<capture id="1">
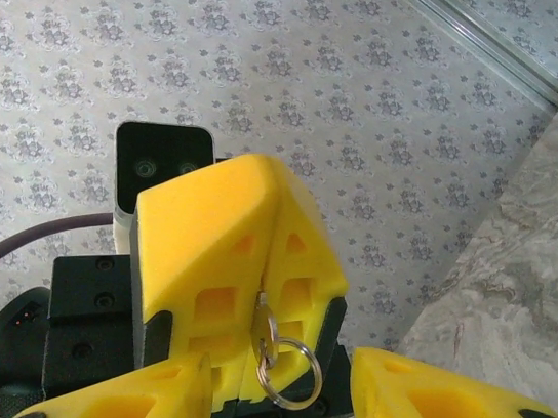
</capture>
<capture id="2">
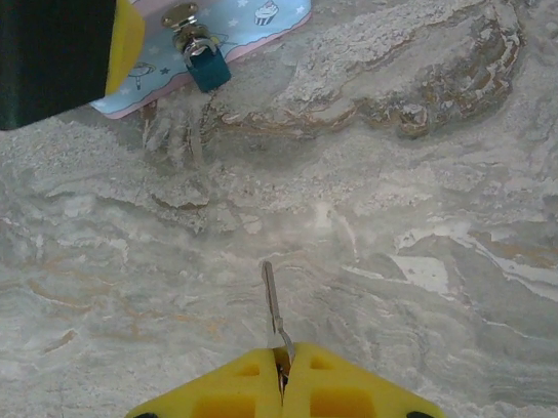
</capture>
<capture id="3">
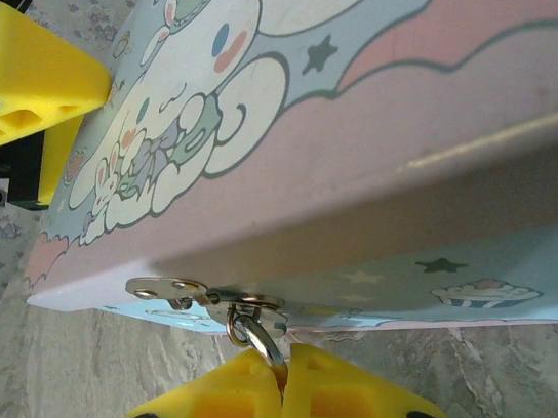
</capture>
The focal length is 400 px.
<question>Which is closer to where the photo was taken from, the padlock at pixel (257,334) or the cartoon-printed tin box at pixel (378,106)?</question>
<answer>cartoon-printed tin box</answer>
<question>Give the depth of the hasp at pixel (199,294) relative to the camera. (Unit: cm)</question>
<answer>8.6</answer>
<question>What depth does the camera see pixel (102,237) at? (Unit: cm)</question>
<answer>9.3</answer>
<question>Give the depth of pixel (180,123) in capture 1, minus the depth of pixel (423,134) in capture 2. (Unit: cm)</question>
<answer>41.6</answer>
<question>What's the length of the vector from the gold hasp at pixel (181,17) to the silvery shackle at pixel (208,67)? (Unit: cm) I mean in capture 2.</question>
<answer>4.0</answer>
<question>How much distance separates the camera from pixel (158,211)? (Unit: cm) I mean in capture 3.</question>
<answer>7.8</answer>
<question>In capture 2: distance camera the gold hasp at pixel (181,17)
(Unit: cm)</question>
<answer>22.7</answer>
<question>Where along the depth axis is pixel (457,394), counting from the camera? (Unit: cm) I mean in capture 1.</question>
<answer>7.0</answer>
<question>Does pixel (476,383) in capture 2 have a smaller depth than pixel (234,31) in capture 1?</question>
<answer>Yes.</answer>
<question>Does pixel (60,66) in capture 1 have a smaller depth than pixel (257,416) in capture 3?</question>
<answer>No.</answer>
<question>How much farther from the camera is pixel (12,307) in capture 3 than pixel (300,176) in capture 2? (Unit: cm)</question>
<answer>22.7</answer>
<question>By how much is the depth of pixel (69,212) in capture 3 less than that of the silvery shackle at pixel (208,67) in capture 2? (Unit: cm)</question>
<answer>14.2</answer>
